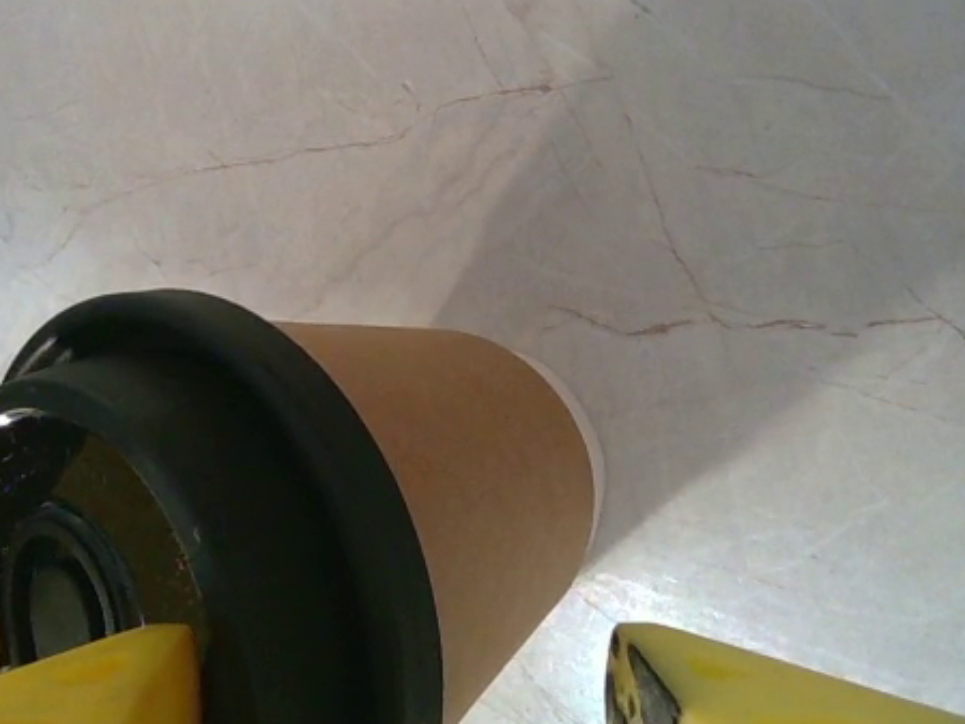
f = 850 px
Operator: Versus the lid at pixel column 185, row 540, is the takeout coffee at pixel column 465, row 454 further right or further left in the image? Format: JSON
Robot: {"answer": "right"}
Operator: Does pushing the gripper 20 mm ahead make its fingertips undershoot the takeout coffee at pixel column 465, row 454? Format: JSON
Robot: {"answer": true}
